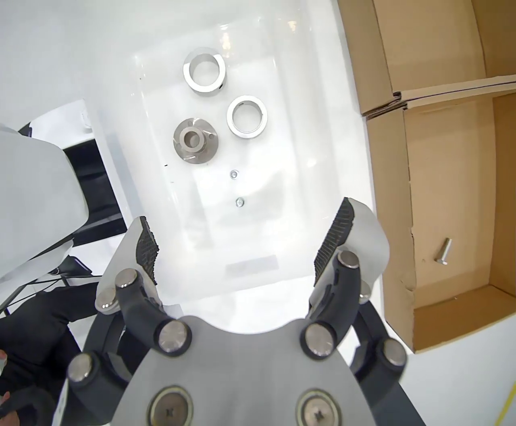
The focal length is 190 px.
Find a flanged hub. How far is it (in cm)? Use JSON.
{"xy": [195, 140], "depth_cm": 23.1}
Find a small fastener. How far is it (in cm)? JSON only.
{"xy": [240, 201], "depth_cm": 26.6}
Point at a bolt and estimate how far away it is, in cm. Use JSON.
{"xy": [444, 251], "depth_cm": 26.8}
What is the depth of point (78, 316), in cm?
70.9
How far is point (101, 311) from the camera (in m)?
0.07
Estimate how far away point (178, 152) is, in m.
0.24
